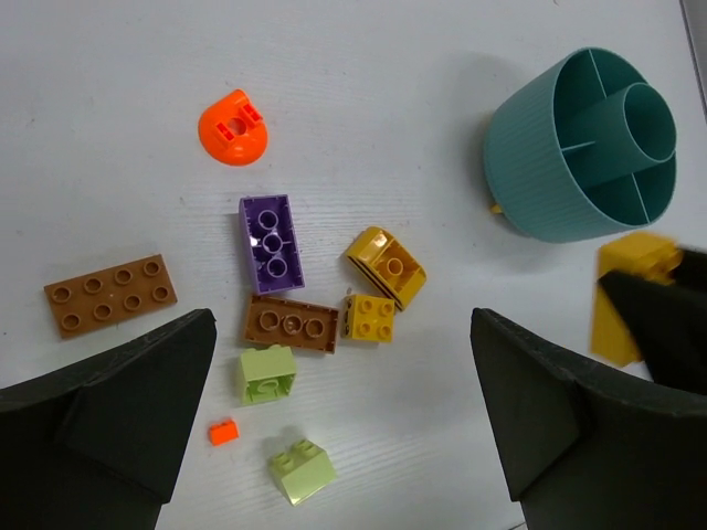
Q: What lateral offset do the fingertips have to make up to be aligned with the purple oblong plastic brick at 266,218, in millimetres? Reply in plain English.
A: In the left-right direction, the purple oblong plastic brick at 266,218 is displaced from the claw by 54 millimetres to the left.
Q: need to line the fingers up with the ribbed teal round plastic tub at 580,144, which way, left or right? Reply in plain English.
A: To line up with the ribbed teal round plastic tub at 580,144, the gripper must shift right.
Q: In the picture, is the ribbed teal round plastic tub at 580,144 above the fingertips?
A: Yes.
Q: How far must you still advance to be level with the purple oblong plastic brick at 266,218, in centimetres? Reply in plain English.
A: For the fingertips to be even with the purple oblong plastic brick at 266,218, the arm must advance 12.9 centimetres.
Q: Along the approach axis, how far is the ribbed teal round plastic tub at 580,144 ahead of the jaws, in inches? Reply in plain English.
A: To be level with the ribbed teal round plastic tub at 580,144, the gripper must still advance 8.2 inches.
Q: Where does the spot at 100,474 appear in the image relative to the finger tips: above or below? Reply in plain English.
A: In the image, the spot at 100,474 is below the finger tips.
